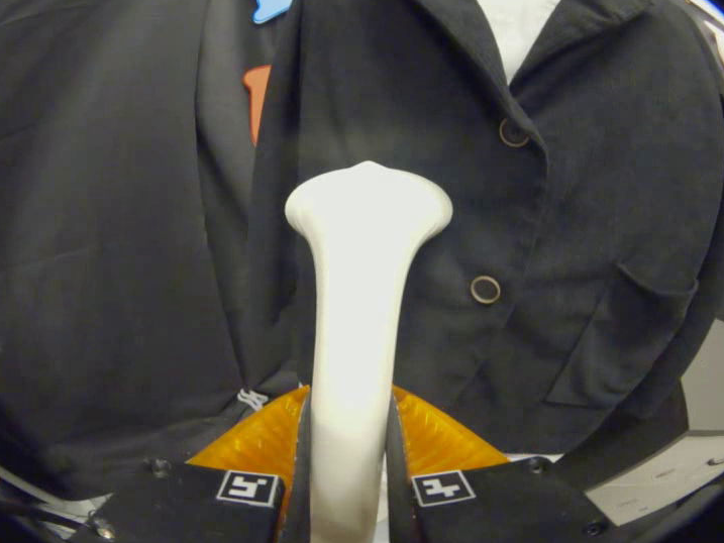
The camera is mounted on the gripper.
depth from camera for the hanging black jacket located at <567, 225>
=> 0.18 metres
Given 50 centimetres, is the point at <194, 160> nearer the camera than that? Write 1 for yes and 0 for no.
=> 0
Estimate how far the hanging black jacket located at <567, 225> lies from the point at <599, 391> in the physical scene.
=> 0.18 metres
